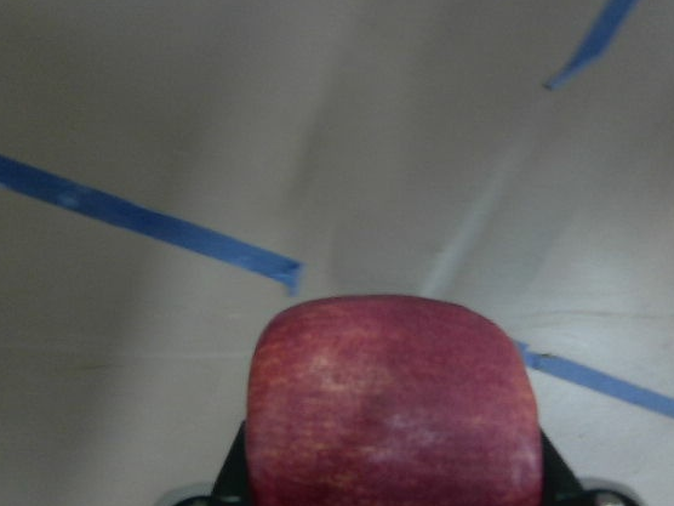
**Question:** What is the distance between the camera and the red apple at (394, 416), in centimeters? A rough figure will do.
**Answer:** 12 cm.

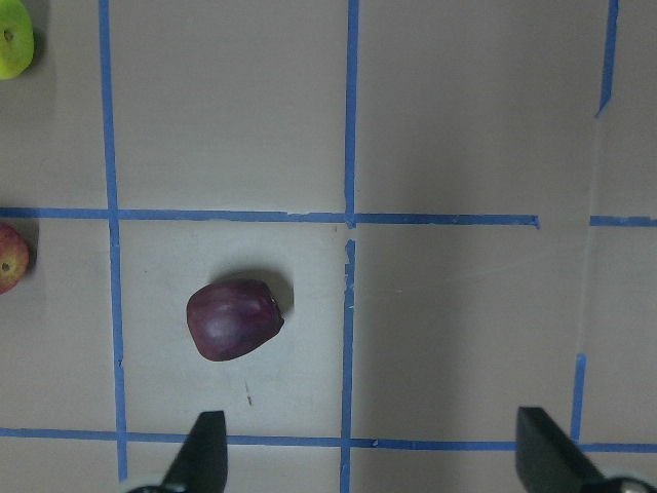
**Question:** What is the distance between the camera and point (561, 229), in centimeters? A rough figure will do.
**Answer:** 47 cm.

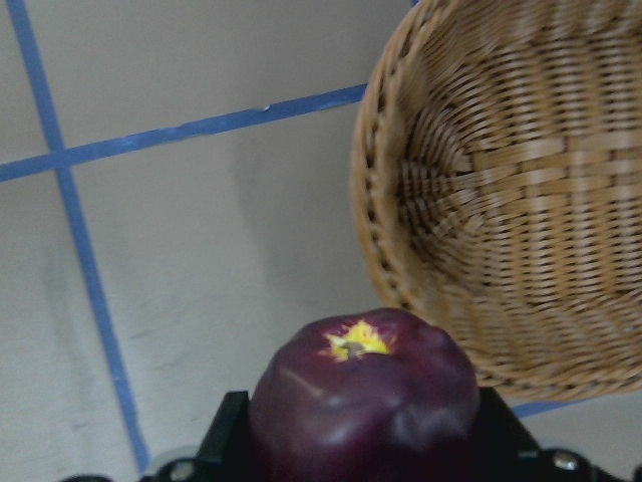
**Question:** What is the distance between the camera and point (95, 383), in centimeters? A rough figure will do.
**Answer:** 30 cm.

